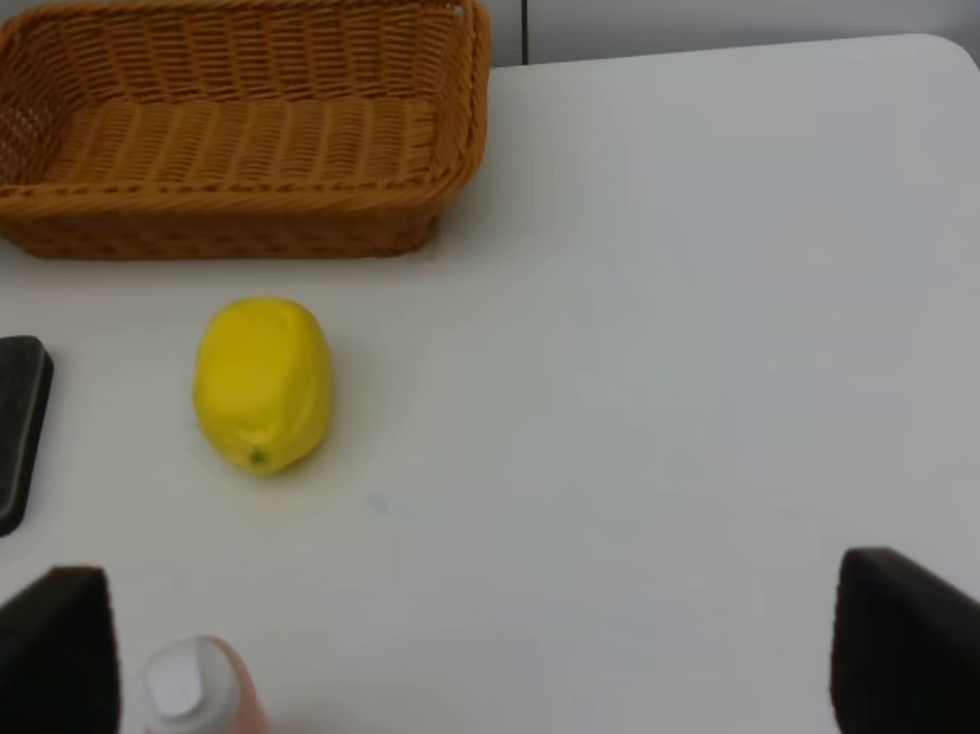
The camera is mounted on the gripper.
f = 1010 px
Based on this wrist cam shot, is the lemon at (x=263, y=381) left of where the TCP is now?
Yes.

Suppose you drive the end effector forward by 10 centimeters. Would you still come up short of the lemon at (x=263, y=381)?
Yes.

